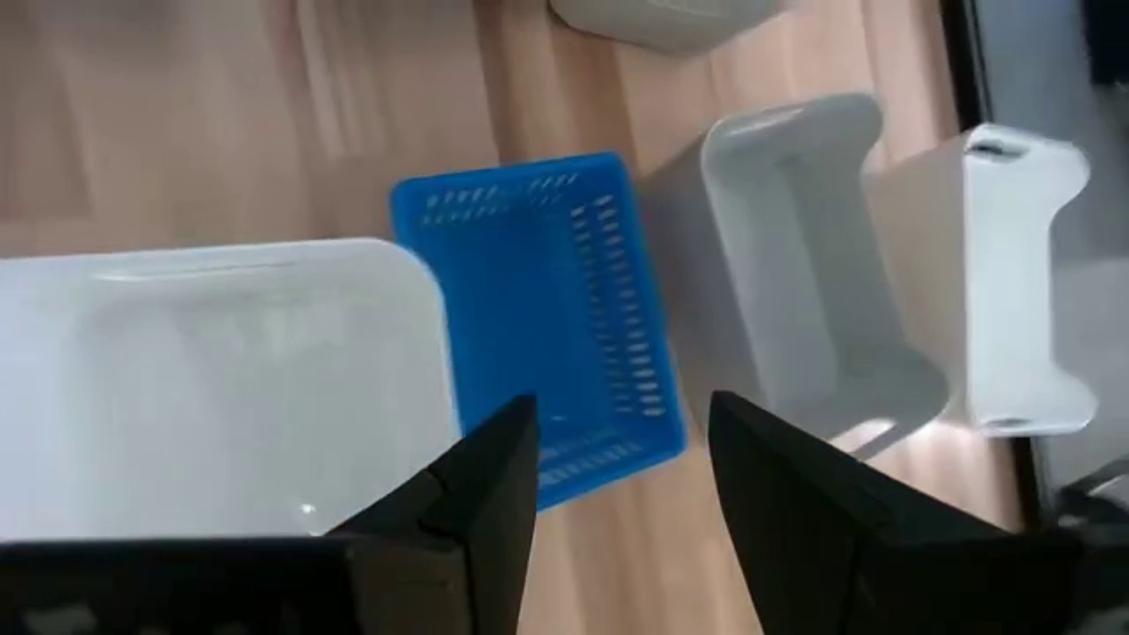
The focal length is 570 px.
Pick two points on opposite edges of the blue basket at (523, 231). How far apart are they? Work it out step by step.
True size ~ 15.4 cm
Opposite edges: (503, 169), (584, 492)
Size in pixels = sqrt((584 - 503)**2 + (492 - 169)**2) = 333 px
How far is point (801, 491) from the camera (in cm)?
7.2
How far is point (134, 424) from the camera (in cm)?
24.6
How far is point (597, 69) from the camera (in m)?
0.353
